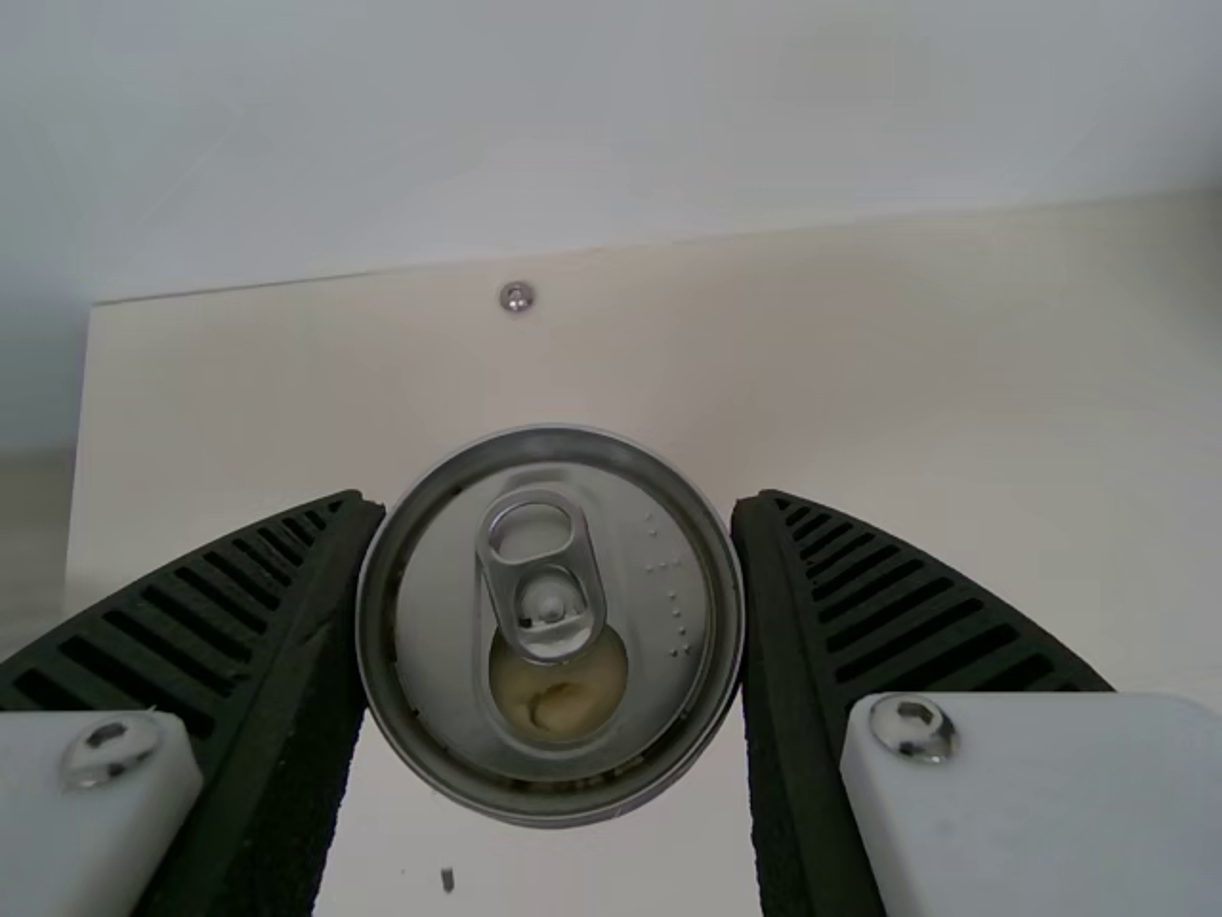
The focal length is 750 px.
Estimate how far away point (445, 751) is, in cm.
9.7
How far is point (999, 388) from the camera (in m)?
0.284
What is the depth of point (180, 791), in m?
0.066
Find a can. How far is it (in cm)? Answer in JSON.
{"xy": [554, 621], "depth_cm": 10.0}
